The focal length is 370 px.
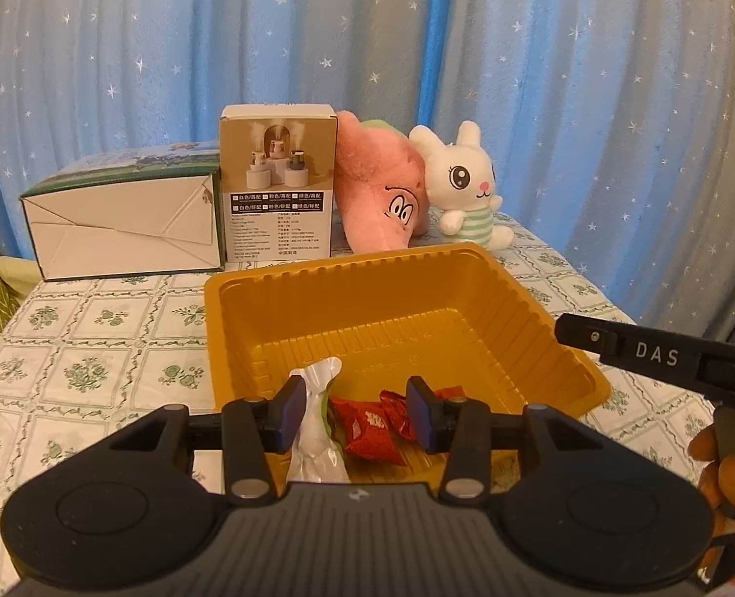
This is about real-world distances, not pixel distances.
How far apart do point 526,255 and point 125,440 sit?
573 mm

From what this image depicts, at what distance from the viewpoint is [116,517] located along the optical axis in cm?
4.3

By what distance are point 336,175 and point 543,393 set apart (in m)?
0.347

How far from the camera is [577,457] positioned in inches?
2.50

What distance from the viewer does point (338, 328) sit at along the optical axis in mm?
345

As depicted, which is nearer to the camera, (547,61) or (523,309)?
(523,309)

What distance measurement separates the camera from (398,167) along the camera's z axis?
1.455ft

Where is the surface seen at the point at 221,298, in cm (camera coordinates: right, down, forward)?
(-11.6, 0.0, 27.5)

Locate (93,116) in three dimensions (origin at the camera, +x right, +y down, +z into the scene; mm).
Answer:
(-616, -410, 576)

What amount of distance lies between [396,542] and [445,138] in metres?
0.655

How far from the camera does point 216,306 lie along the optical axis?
10.23 inches

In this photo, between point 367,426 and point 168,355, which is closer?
point 367,426

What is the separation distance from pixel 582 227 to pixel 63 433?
98.5cm

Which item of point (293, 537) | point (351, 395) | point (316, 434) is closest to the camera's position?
point (293, 537)

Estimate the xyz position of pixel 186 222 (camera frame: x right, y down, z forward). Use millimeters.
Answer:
(-206, -86, 375)

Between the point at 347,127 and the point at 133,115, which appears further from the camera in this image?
the point at 133,115

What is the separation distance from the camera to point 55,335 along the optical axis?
0.935 feet

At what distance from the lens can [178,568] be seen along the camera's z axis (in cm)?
3.7

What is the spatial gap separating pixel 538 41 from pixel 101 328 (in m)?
0.838

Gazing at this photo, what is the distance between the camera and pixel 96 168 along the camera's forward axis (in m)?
0.365

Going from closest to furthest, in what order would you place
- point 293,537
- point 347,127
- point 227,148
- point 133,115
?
point 293,537 → point 227,148 → point 347,127 → point 133,115

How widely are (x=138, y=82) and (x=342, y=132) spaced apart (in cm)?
52.4

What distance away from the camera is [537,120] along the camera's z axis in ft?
2.078
